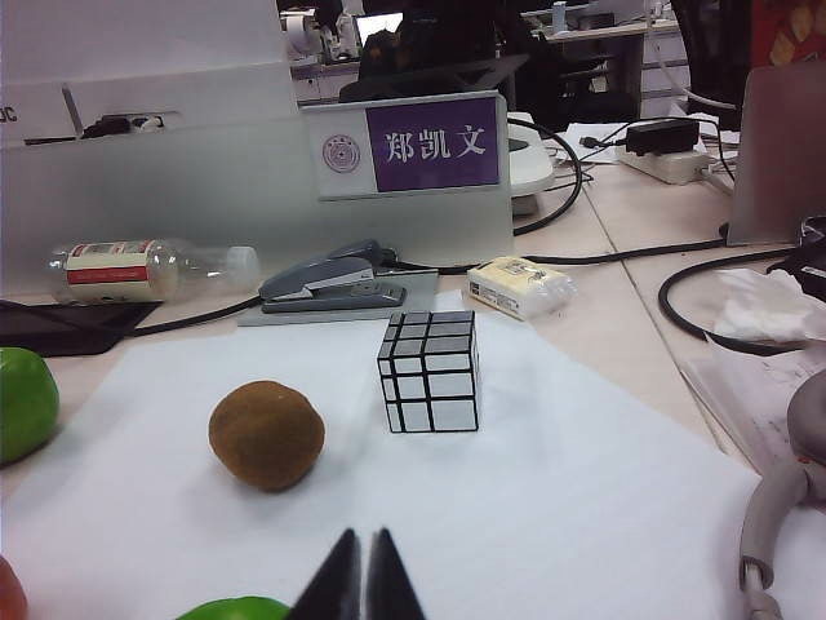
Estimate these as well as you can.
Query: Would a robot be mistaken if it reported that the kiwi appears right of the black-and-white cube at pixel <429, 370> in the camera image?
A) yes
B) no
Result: A) yes
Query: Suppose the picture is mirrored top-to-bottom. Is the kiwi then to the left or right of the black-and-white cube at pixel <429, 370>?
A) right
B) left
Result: B) left
